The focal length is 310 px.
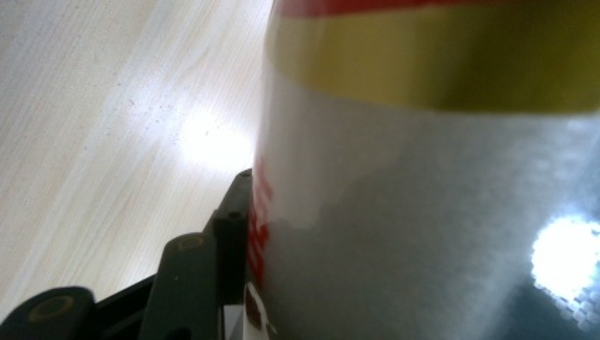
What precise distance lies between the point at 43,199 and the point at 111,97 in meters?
0.059

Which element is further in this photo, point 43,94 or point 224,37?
point 224,37

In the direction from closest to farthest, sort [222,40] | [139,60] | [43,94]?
[43,94]
[139,60]
[222,40]

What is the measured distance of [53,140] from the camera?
0.142 metres

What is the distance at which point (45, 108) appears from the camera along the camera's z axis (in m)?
0.135

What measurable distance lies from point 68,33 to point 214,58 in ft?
0.331

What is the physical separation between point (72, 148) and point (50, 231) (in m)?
0.045

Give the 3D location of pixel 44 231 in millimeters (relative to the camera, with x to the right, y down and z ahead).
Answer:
(-128, 31, 154)

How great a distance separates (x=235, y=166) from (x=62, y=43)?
191 mm

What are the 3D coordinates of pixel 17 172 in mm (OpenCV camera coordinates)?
(-126, 1, 136)

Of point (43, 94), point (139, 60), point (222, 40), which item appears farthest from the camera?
point (222, 40)

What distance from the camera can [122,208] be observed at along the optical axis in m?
0.194

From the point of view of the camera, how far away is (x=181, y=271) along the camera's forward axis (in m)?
0.065

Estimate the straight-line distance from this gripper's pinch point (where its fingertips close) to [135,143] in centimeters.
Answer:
13.3

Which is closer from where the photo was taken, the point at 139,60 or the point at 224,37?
the point at 139,60

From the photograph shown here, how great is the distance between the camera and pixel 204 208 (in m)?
0.292

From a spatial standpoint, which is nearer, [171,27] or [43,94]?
[43,94]

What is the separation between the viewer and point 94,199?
172 millimetres

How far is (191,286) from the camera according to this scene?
0.201ft

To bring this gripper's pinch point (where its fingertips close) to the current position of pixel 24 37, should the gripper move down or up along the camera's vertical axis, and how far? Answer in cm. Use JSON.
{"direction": "up", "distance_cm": 6.0}

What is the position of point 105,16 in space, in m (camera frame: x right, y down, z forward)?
(-0.094, -0.075, 0.148)

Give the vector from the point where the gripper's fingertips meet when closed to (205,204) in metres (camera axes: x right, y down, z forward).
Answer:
(-0.098, 0.027, 0.180)

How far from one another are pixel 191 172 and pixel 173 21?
0.378ft

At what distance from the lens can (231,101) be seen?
0.267m

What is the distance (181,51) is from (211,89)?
0.147 feet

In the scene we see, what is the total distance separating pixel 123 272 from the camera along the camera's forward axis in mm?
216
